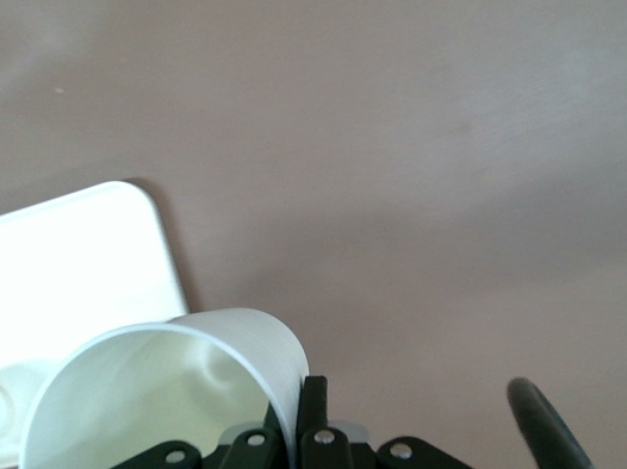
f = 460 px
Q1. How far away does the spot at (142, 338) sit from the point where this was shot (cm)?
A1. Along the camera's viewing axis, the spot at (142, 338) is 17.8 cm out.

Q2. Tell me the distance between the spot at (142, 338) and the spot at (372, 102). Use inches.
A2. The real-world distance between the spot at (142, 338) and the spot at (372, 102) is approximately 9.7 in.

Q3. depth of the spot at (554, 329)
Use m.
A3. In camera coordinates, the spot at (554, 329) has a depth of 0.345 m.

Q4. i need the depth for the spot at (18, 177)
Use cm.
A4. The camera sees the spot at (18, 177) at a depth of 40.8 cm.

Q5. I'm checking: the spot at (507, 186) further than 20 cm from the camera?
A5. Yes.

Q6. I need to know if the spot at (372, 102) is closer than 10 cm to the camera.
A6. No.

